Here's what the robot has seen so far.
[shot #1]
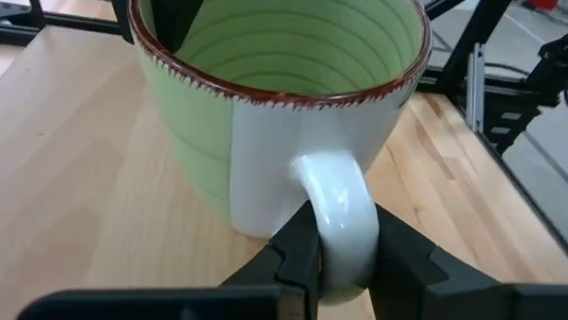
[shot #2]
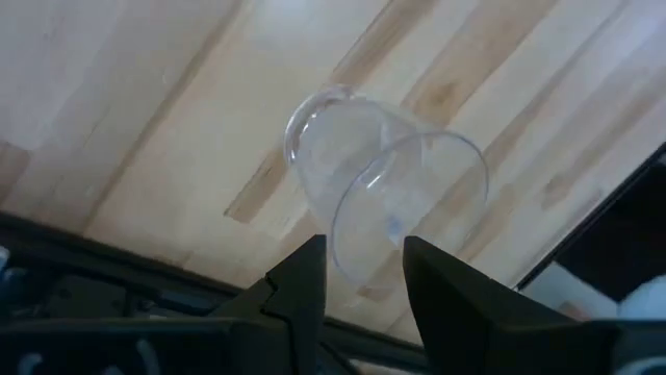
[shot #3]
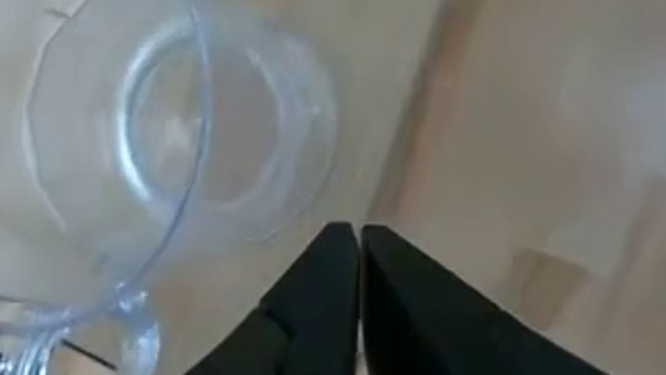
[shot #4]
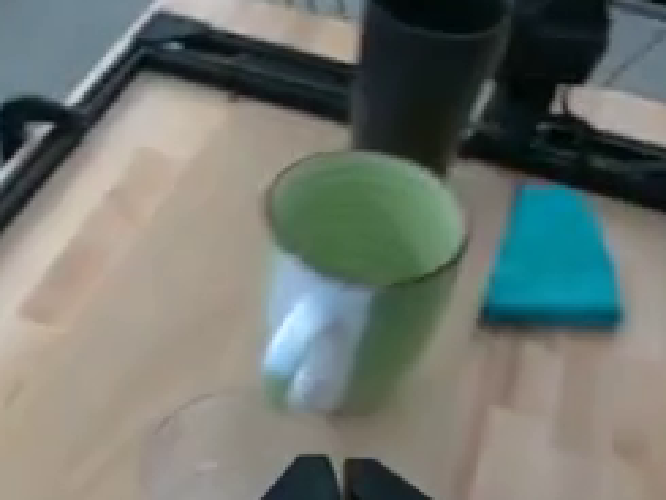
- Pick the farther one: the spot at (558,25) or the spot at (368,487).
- The spot at (558,25)
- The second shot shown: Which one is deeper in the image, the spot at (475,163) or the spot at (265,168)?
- The spot at (475,163)
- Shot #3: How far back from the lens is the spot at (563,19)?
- 327 millimetres
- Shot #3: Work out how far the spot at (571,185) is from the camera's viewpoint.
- 330 millimetres
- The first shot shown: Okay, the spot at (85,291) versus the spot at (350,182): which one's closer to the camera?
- The spot at (85,291)
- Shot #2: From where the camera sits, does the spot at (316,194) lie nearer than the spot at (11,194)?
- No
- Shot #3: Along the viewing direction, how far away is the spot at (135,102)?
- 213 millimetres
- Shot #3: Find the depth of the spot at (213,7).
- 206 millimetres
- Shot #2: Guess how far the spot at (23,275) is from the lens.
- 146 millimetres
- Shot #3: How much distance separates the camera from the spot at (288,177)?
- 203 millimetres
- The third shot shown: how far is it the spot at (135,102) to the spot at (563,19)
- 217 millimetres
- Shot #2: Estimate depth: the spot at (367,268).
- 312 millimetres
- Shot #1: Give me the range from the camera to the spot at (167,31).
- 110 millimetres
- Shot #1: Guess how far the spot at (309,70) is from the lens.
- 156 millimetres
